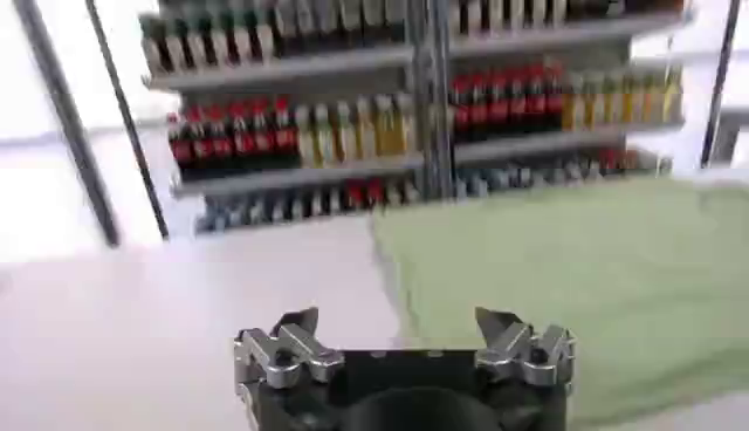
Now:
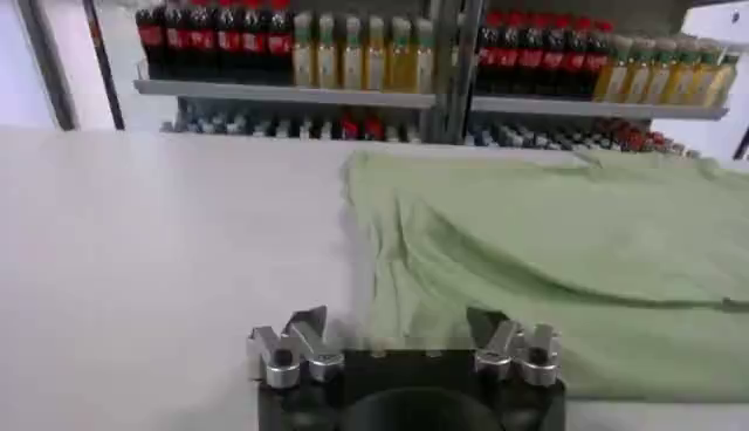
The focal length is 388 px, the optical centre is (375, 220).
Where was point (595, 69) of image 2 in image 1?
[557, 107]
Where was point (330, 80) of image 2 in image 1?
[332, 157]
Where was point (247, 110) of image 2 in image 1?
[264, 195]
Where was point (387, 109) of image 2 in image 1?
[385, 172]
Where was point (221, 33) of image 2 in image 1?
[237, 138]
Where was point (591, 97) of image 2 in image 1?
[561, 130]
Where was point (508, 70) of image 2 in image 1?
[481, 123]
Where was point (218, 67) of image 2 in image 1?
[238, 166]
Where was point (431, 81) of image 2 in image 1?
[417, 141]
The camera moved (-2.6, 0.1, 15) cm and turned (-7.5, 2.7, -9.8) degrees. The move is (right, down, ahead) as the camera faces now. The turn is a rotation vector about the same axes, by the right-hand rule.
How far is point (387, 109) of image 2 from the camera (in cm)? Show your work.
Match in image 1: (385, 172)
Lens distortion: small
With the camera's turn undone = (385, 172) rotated by (7.5, -2.7, 9.8) degrees = (379, 120)
Disparity in y = 120 − 109 = 11 px
Pixels from centre = 120 − 220 = -100 px
Depth = (focal length × move down − pixels from centre × move ahead) ÷ disparity = (388 × 0.1 − (-100) × 15) ÷ 11 = (38.8 − (-1500)) ÷ 11 = 1538.8 ÷ 11 = 139.9 cm
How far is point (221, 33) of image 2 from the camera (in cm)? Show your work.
Match in image 1: (237, 138)
Lens distortion: small
With the camera's turn undone = (237, 138) rotated by (7.5, -2.7, 9.8) degrees = (231, 56)
Disparity in y = 56 − 33 = 23 px
Pixels from centre = 56 − 220 = -164 px
Depth = (focal length × move down − pixels from centre × move ahead) ÷ disparity = (388 × 0.1 − (-164) × 15) ÷ 23 = (38.8 − (-2460)) ÷ 23 = 2498.8 ÷ 23 = 108.6 cm
